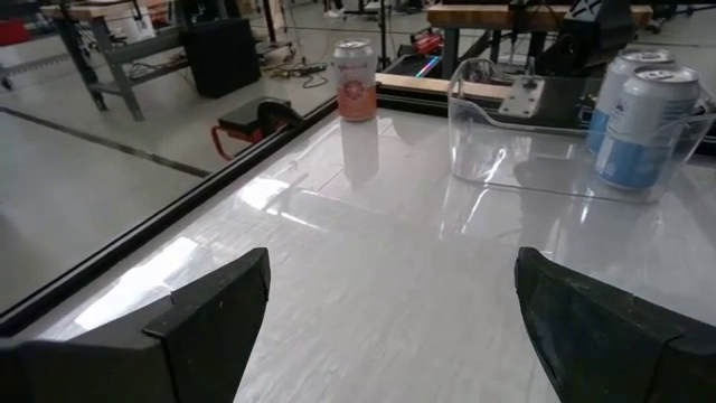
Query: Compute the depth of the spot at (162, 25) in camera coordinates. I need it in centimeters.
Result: Depth: 336.6 centimeters.
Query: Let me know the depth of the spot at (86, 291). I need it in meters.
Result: The camera is 0.360 meters from the spot at (86, 291).
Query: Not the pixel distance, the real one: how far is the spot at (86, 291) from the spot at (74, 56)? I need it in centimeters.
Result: Roughly 402.5 centimeters.
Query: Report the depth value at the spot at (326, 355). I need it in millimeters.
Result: Around 285 millimeters.
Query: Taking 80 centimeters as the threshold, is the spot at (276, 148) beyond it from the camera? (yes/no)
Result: no
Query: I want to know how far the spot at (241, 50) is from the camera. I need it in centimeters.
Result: Approximately 348.7 centimeters.
